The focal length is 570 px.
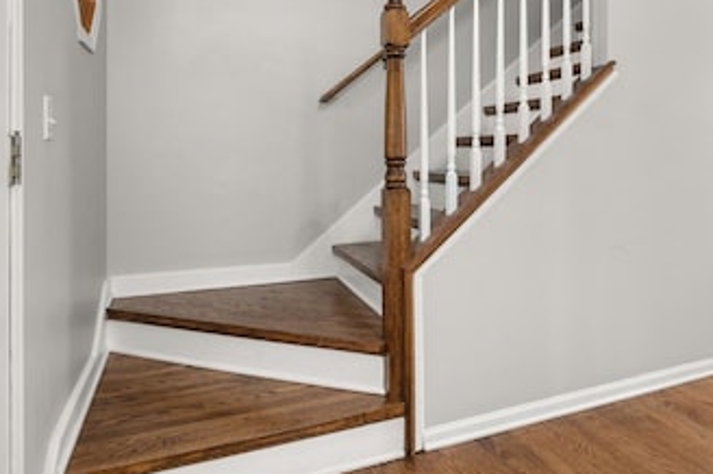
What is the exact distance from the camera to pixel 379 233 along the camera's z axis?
3.36 m

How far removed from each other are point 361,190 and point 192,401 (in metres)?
1.52

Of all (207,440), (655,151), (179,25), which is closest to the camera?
(207,440)

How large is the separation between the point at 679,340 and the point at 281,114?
7.67 feet

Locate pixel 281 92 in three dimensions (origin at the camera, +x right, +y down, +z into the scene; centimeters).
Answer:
(-38, -80, 319)

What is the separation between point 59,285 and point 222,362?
0.81 meters

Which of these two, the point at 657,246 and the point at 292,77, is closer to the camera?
the point at 657,246

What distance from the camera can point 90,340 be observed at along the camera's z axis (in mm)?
2523

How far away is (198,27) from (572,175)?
2020 mm

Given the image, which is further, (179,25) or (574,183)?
(179,25)

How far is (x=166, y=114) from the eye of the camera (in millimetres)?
3066

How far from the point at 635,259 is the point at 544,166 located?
656 mm

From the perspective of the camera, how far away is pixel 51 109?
1753mm

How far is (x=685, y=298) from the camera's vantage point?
2520 millimetres

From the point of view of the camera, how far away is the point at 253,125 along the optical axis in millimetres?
3190

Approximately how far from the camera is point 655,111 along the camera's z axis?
2.36 metres

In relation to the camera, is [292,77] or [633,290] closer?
[633,290]

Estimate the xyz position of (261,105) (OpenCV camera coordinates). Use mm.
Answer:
(-475, -721, 3182)

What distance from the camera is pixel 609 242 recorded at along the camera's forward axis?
2373 millimetres

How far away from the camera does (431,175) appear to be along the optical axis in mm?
3016

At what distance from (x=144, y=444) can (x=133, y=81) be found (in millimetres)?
1771

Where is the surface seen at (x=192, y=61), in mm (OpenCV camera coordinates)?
(-798, -907, 3061)

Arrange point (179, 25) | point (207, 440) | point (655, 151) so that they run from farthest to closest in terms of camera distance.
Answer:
1. point (179, 25)
2. point (655, 151)
3. point (207, 440)
